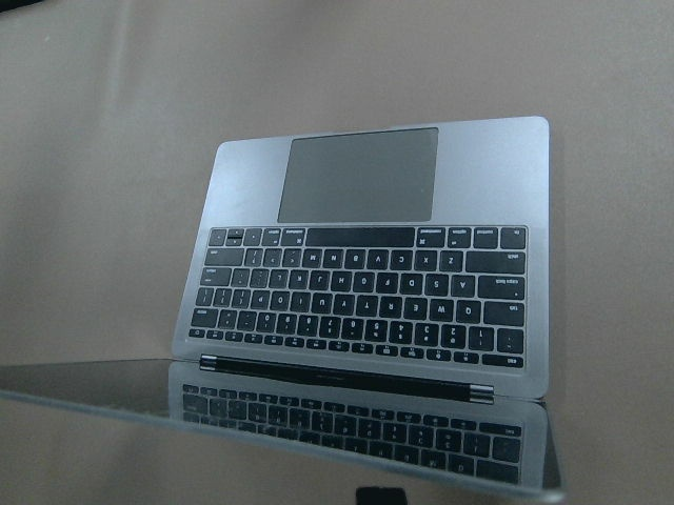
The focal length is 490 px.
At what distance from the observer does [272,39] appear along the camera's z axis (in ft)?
1.72

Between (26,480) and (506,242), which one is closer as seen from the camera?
(506,242)

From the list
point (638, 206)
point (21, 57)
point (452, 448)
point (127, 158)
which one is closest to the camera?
point (452, 448)

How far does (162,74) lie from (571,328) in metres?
0.51

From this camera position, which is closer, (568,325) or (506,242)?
(568,325)

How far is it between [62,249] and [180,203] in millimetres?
154

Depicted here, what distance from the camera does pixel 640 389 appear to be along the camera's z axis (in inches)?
11.99

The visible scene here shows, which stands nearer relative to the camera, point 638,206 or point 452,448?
point 452,448

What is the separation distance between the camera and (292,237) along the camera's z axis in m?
0.42

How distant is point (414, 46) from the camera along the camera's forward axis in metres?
0.45

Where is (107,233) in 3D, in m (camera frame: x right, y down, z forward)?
(-0.244, -0.019, 0.516)

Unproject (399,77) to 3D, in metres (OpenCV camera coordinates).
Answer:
(0.056, -0.160, 0.448)

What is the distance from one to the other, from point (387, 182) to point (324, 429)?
0.25 m

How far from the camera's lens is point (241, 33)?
54.4cm

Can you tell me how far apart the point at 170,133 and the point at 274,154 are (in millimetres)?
147

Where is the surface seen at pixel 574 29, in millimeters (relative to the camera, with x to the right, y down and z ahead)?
(195, -183, 401)

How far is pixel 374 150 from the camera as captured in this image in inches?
16.62

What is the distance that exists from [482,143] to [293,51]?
0.23 m

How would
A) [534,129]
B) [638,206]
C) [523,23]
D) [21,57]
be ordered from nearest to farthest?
1. [638,206]
2. [534,129]
3. [523,23]
4. [21,57]

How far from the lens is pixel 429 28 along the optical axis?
0.45m

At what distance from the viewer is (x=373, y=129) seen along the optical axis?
17.26 inches

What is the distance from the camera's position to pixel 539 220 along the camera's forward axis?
1.157 feet

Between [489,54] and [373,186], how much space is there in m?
0.15
